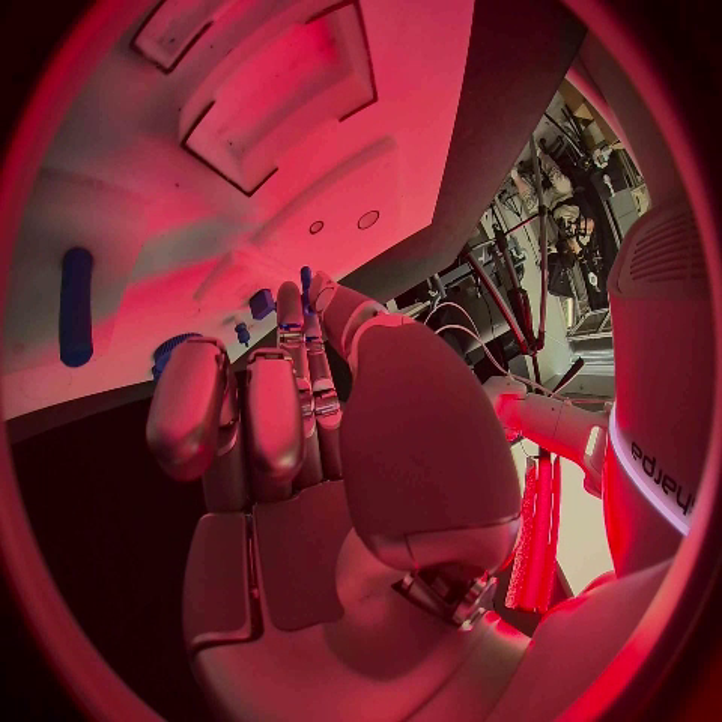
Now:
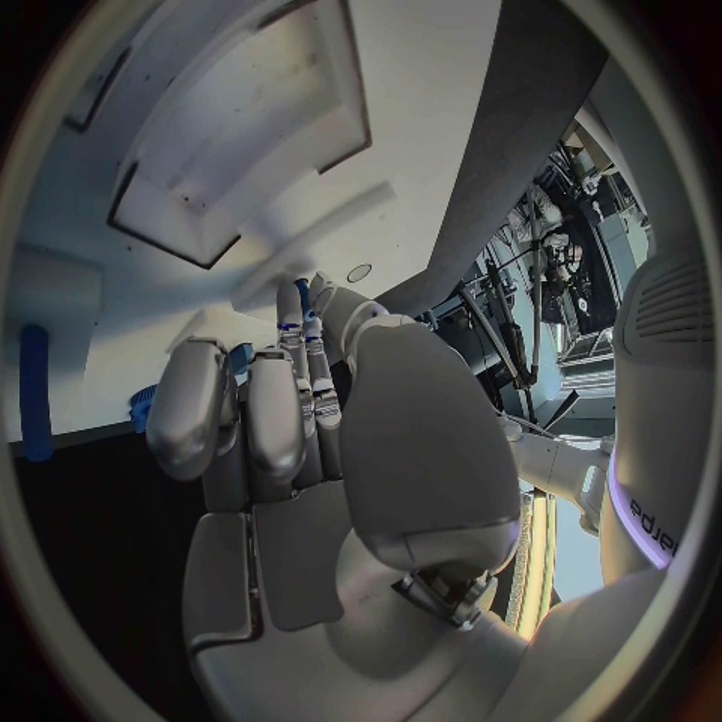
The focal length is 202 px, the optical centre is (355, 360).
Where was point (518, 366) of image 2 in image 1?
[525, 332]
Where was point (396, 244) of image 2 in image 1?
[401, 195]
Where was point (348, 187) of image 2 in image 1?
[358, 139]
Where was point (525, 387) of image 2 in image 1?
[532, 352]
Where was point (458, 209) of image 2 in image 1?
[457, 164]
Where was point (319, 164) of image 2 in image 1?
[338, 115]
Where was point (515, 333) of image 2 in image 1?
[521, 297]
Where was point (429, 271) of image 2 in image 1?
[433, 228]
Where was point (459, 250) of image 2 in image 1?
[462, 207]
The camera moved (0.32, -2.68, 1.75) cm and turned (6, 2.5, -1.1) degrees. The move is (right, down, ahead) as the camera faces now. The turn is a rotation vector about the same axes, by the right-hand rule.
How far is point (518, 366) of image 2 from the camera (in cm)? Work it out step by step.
Same point in image 1: (525, 332)
Lens distortion: too large to triangulate
Depth ≈ 56.0 cm
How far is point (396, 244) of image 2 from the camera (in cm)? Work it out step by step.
Same point in image 1: (401, 195)
Lens distortion: too large to triangulate
Depth ≈ 16.2 cm
